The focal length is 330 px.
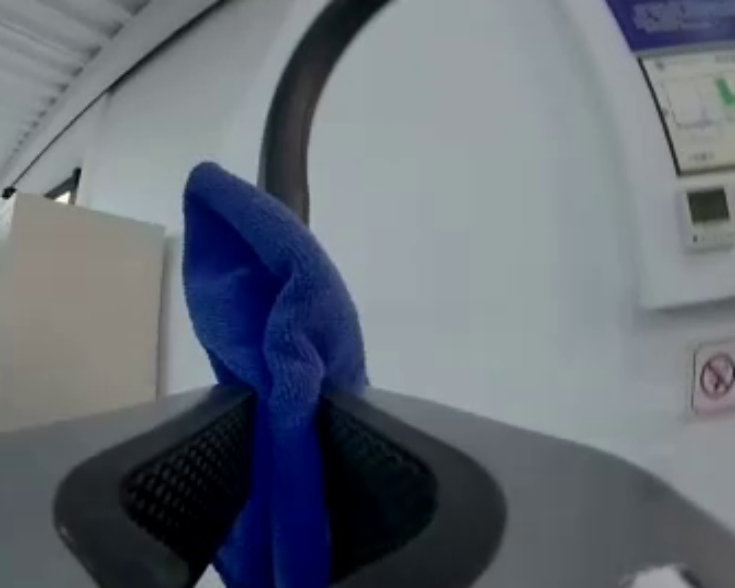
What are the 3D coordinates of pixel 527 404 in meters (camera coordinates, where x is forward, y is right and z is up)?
(0.512, 0.248, -0.174)

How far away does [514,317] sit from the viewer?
52.1 cm

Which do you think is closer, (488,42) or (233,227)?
(233,227)

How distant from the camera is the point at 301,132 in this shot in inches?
5.29

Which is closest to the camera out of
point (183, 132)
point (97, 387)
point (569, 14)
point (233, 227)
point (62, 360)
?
point (233, 227)

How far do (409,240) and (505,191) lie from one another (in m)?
0.18

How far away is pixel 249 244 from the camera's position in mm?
102

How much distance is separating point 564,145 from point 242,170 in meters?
0.69

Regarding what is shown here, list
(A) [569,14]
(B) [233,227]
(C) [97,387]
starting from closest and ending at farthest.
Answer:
1. (B) [233,227]
2. (A) [569,14]
3. (C) [97,387]

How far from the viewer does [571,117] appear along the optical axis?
47.4cm

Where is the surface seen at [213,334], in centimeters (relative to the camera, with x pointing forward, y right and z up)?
(10.3, -5.0, -1.5)

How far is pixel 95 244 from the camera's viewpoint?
0.61 m

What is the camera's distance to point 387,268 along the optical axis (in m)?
0.60

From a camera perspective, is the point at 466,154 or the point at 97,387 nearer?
the point at 466,154

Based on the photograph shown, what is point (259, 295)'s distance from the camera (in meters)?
0.10

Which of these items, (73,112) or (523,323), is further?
(73,112)

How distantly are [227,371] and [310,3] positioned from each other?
983 millimetres

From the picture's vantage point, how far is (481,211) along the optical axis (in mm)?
537

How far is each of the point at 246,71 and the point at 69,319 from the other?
80.6cm

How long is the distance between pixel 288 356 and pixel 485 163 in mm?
544

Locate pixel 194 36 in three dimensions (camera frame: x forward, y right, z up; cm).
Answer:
(87.1, -61.2, 94.3)

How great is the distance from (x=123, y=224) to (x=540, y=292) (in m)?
0.90

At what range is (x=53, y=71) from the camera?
1.06 meters
